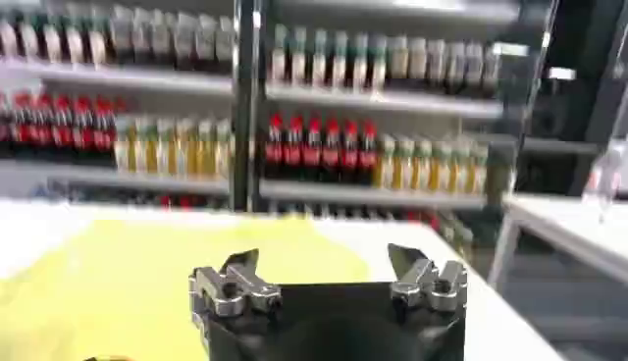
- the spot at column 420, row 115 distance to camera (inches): 48.4
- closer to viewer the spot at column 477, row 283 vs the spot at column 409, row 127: spot at column 477, row 283
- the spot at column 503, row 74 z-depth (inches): 47.3
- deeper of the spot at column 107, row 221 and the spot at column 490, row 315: spot at column 107, row 221
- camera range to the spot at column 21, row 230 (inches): 16.0
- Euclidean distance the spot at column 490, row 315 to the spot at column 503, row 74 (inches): 44.4
